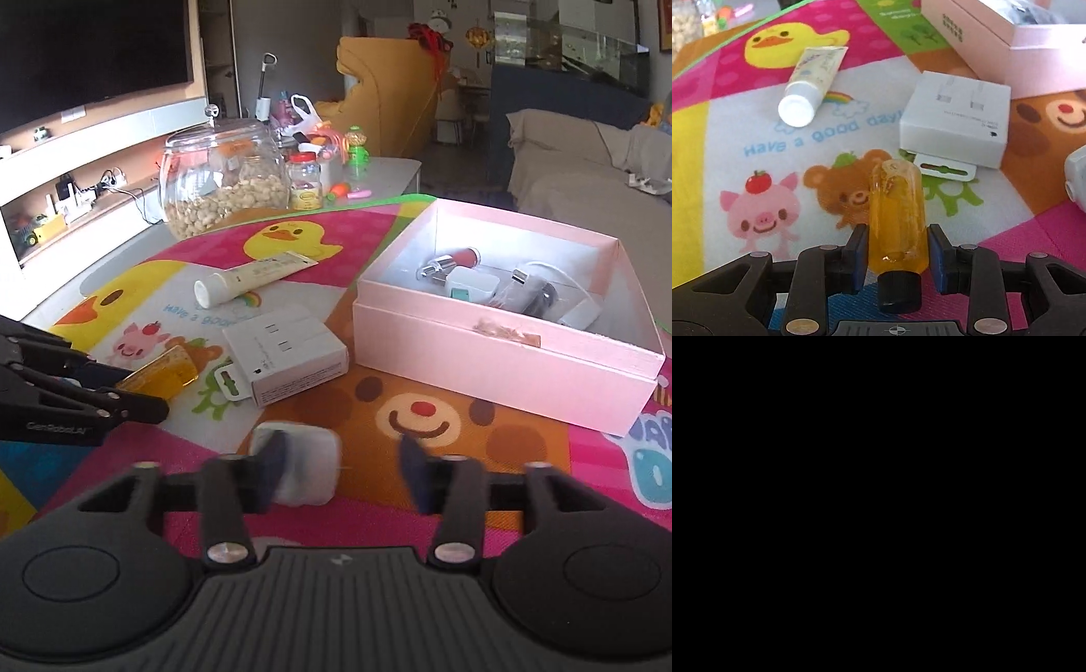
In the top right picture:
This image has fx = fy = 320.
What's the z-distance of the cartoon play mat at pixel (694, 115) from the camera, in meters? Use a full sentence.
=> From the viewpoint of this photo, the cartoon play mat at pixel (694, 115) is 0.252 meters away.
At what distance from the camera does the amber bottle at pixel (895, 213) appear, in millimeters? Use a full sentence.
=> Measured from the camera, the amber bottle at pixel (895, 213) is 144 millimeters away.
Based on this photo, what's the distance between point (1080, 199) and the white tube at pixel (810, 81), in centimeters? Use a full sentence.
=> The real-world distance between point (1080, 199) and the white tube at pixel (810, 81) is approximately 20.1 centimeters.
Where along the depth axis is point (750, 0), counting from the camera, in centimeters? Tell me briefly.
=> The camera sees point (750, 0) at a depth of 85.8 centimeters.
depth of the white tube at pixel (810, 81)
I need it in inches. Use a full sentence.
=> In this image, the depth of the white tube at pixel (810, 81) is roughly 9.1 inches.
